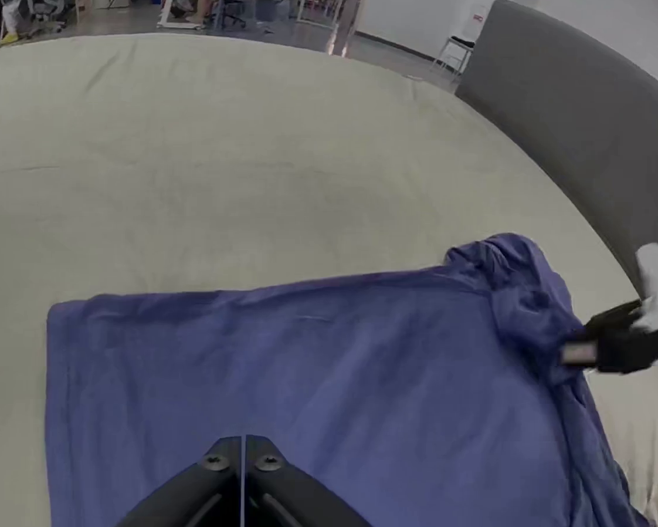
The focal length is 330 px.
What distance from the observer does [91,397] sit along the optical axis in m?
0.159

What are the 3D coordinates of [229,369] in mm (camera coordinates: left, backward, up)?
(66, -211, -72)

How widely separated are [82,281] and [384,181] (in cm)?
39.7

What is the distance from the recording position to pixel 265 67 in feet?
2.351

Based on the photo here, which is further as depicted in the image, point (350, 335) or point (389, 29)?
point (389, 29)

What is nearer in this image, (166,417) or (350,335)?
(166,417)

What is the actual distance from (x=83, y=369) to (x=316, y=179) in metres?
0.332

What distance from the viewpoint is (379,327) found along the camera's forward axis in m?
0.283

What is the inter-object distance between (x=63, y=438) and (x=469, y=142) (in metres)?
0.946

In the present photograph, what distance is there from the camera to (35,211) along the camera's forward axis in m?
0.234

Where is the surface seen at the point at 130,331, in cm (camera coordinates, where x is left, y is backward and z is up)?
(13.7, -20.0, -4.7)

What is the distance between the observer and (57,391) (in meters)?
0.150

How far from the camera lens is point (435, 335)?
30.3 cm

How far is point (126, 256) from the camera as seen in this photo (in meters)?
0.241

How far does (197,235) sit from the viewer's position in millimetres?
284

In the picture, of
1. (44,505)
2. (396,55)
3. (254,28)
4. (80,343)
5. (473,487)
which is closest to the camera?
(44,505)

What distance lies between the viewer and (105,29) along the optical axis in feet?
9.016

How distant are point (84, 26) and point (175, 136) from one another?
4699mm

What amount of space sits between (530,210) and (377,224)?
1.541ft

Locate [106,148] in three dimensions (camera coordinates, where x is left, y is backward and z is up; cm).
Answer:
(26.2, -33.1, 15.0)

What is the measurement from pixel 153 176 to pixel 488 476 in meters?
0.434

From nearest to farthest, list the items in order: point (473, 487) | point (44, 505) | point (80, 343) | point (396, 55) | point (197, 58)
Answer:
1. point (44, 505)
2. point (80, 343)
3. point (473, 487)
4. point (197, 58)
5. point (396, 55)

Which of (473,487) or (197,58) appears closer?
(473,487)
